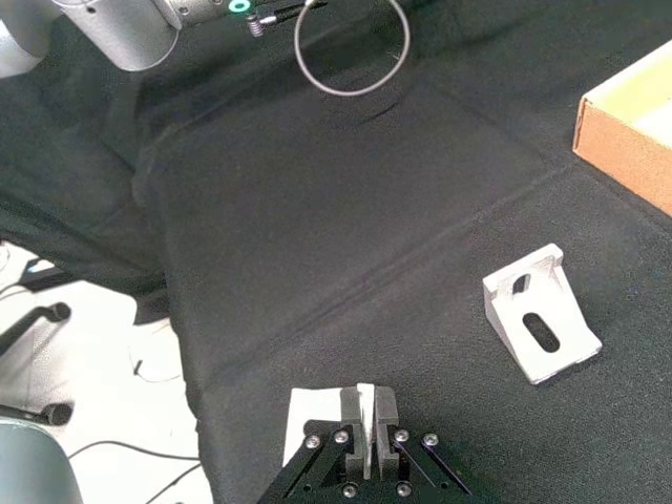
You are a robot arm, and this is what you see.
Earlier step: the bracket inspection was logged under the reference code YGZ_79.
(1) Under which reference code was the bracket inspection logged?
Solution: YGZ_79
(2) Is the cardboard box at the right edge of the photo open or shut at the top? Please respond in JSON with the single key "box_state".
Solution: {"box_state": "open"}
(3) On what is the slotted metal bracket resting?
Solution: The slotted metal bracket is resting on the cloth-covered table.
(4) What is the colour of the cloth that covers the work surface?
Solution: Black
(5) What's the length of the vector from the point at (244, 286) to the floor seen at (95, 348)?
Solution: ~123 centimetres
